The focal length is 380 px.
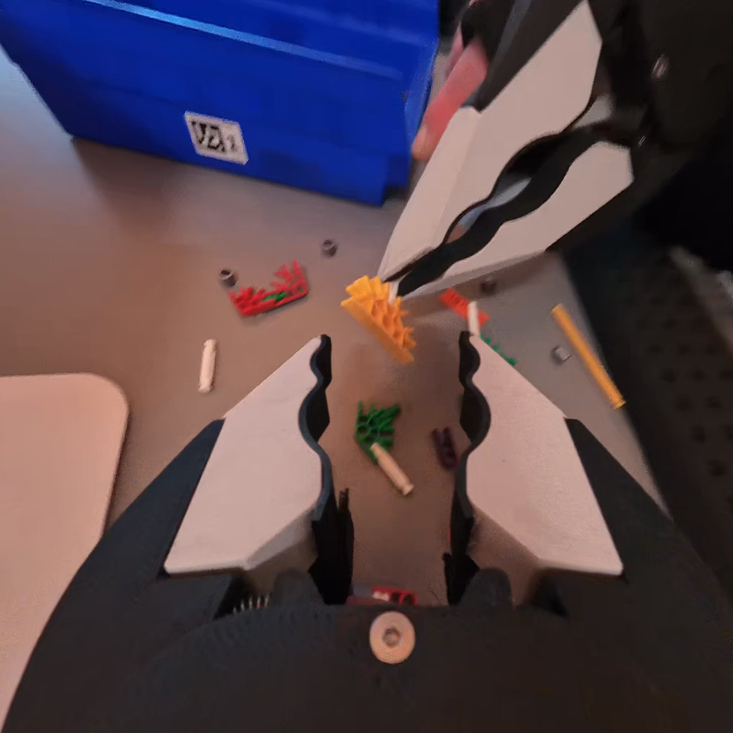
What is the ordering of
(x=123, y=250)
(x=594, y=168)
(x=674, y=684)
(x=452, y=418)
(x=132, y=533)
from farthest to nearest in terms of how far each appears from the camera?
(x=123, y=250) > (x=452, y=418) > (x=594, y=168) > (x=132, y=533) > (x=674, y=684)

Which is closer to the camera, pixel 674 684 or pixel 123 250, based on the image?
pixel 674 684

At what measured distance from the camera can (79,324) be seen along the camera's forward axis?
0.811 ft

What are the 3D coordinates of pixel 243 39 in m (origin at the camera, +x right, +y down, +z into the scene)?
(-0.071, -0.192, 0.236)

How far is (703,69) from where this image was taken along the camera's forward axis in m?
0.120

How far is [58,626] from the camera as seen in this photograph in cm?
5.6

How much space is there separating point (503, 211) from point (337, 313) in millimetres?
144

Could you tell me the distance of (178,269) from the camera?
0.904 feet

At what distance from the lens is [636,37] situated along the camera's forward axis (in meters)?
0.115

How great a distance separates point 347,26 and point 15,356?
403 mm

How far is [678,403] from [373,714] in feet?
0.901

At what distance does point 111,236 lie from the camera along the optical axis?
28.5cm

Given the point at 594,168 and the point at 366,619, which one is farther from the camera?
the point at 594,168

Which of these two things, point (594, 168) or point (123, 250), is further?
point (123, 250)

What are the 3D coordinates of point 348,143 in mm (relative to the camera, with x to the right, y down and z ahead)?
(-10, -160, 280)

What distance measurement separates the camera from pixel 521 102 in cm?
11.9

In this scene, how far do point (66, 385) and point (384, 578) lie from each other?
202mm

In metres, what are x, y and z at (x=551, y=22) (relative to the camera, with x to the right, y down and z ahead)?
(0.055, -0.101, 0.110)

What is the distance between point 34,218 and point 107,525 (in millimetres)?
231

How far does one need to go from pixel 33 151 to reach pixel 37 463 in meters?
0.268

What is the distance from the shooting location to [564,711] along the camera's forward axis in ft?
0.131

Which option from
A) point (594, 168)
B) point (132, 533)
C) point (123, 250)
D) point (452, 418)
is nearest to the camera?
point (132, 533)

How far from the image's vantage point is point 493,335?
0.267 m
